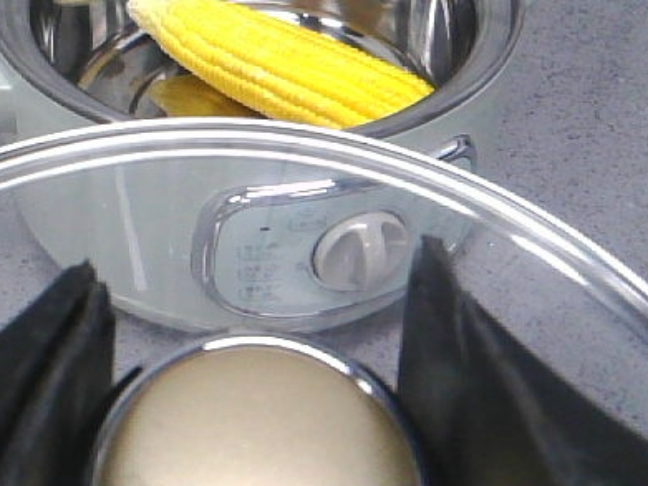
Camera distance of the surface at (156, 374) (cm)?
About 10.3 centimeters.
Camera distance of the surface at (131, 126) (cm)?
About 18.3 centimeters.
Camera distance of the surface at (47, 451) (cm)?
About 9.1 centimeters.
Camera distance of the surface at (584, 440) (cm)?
About 8.2 centimeters.
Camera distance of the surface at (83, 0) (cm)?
About 40.1 centimeters.
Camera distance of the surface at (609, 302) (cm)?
About 17.1 centimeters.
